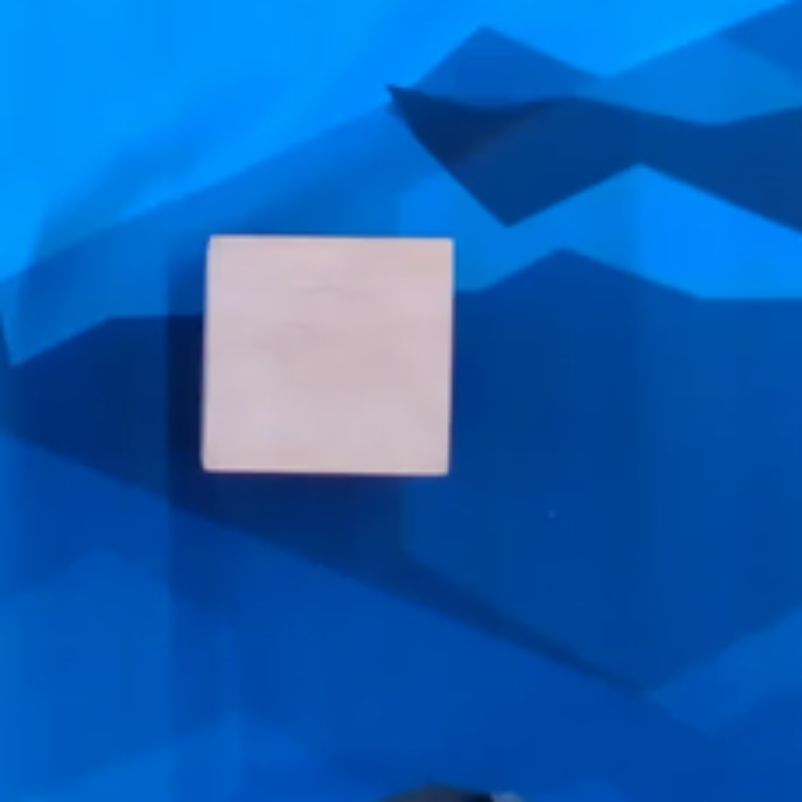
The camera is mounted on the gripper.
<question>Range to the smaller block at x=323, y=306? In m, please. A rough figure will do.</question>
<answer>It's roughly 0.39 m from the lens.</answer>
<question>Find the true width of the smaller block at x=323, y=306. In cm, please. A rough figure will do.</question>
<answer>Approximately 6 cm.</answer>
